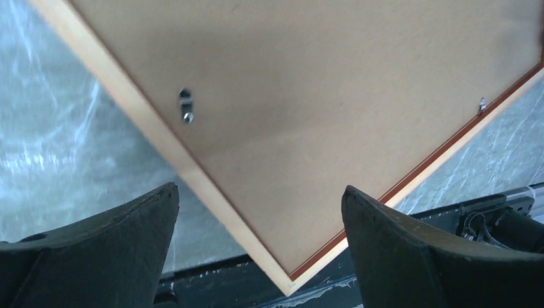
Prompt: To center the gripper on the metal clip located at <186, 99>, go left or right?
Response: Left

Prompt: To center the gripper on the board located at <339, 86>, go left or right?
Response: Right

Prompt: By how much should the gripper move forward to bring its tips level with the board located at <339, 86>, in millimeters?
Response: 119 millimeters

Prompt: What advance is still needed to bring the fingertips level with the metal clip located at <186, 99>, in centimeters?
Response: 7.0 centimeters

